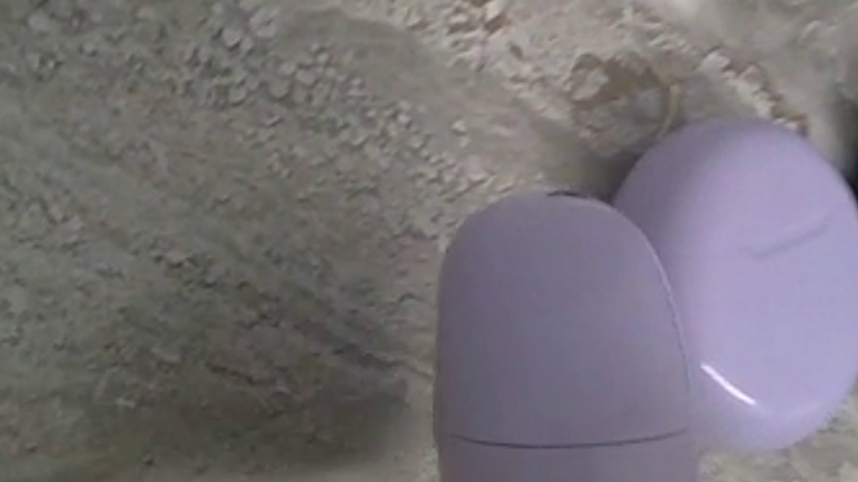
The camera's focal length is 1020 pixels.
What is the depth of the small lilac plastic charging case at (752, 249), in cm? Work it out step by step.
True size ≈ 4.8 cm
Edge pixels: (708, 122), (815, 429)
Apparent size = √((815 − 708)² + (429 − 122)²) = 325 px
Depth = focal length × true size ÷ apparent size = 1020 × 4.8 ÷ 325 = 15.1 cm
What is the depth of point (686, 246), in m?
0.14
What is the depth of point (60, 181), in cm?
10.4
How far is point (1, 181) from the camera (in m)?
0.10
